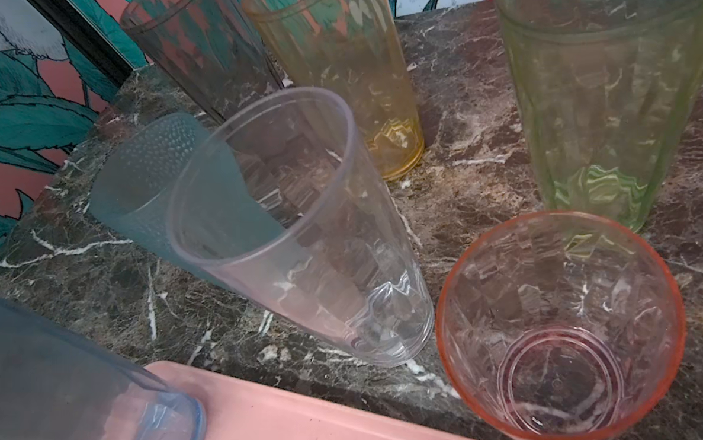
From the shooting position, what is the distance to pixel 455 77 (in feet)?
1.24

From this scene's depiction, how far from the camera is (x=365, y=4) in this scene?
256 mm

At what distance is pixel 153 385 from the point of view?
10.27 inches

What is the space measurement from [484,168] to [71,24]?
700 mm

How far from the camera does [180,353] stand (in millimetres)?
339

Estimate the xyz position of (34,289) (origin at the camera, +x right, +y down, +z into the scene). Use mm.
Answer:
(-342, 78, 505)

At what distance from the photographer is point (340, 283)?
0.17 m

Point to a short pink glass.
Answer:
[558,330]

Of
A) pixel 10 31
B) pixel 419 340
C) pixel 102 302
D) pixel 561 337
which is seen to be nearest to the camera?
pixel 561 337

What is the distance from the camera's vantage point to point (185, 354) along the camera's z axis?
0.34 metres

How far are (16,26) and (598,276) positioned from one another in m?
0.82

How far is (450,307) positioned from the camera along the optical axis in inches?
6.05

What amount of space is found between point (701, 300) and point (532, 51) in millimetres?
156

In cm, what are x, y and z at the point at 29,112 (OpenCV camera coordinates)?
(-44.9, -13.3, 70.0)

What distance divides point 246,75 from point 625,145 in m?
0.30

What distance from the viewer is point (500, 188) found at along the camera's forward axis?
0.927ft

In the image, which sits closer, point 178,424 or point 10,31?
point 178,424

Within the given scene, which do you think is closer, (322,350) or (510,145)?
(322,350)
